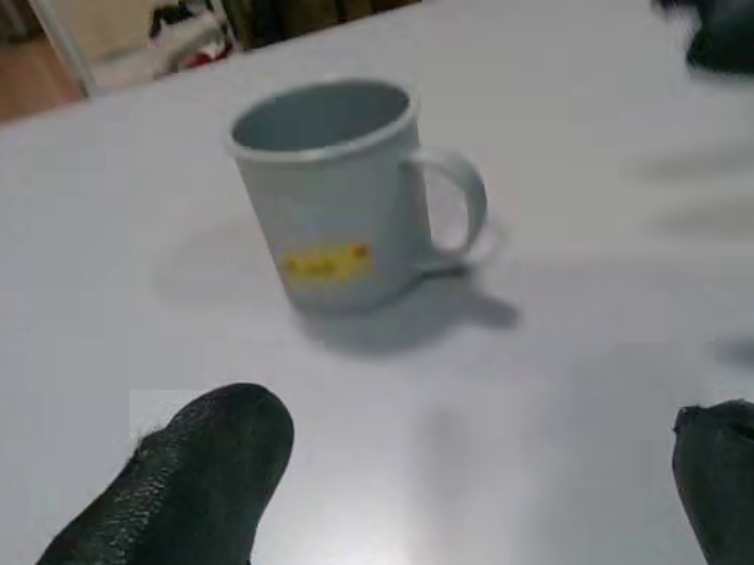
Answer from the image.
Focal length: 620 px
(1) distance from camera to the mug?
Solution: approx. 237mm
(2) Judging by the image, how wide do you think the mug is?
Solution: approx. 87mm
